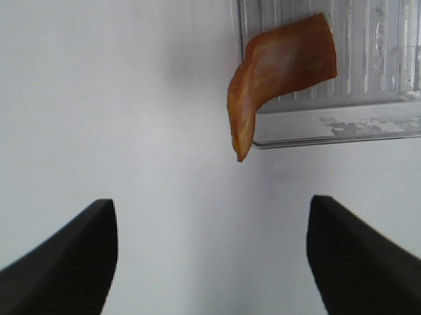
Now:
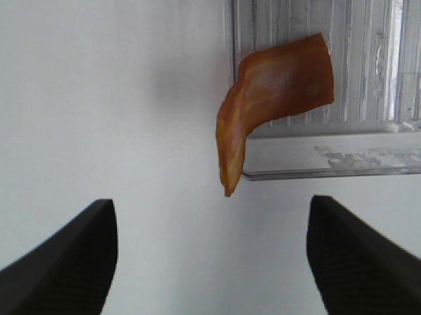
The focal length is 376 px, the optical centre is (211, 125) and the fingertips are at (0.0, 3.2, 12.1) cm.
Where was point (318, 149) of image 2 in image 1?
[323, 120]
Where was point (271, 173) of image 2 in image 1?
[280, 142]
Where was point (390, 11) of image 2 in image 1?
out of view
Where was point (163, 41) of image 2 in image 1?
[176, 26]
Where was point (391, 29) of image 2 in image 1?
[389, 6]
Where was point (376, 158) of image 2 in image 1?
[377, 125]
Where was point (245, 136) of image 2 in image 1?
[255, 110]
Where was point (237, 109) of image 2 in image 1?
[245, 85]
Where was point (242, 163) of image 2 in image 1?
[252, 133]
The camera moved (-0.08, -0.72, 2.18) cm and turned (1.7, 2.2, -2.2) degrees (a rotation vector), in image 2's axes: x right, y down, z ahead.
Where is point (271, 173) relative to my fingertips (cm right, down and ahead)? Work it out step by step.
In image 1: (280, 142)
Lens distortion: small
With the camera's turn undone = (280, 142) rotated by (-1.7, -2.2, 2.2) degrees = (264, 155)
Disparity in y = 155 - 173 = -18 px
Pixels from centre = 155 - 125 = 30 px
Depth = (focal length * move down - pixels from centre * move ahead) / disparity = (376 * (-0.72) - 30 * 2.18) / (-18) = (-270.72 - 65.4) / (-18) = -336.12 / (-18) = 18.7 cm
Right of the camera = (x - centre x) * depth / focal length = (271 - 211) * 18.7 / 376 = 3.0 cm
Down from the camera = (y - centre y) * depth / focal length = (173 - 125) * 18.7 / 376 = 2.4 cm
From the fingertips = (right, down, depth) - fingertips = (3.0, 2.4, 18.7) - (0.0, 3.2, 12.1) = (3.0, -0.8, 6.6) cm
Between the fingers? no
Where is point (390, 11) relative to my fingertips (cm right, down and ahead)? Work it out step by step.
In image 1: out of view, so can't triangulate
Estimated depth ~ 22.1 cm
Right of the camera ~ 10.4 cm
Down from the camera ~ -6.6 cm
From the fingertips = (right, down, depth) - fingertips = (10.4, -6.6, 22.1) - (0.0, 3.2, 12.1) = (10.4, -9.8, 10.0) cm
Between the fingers? no
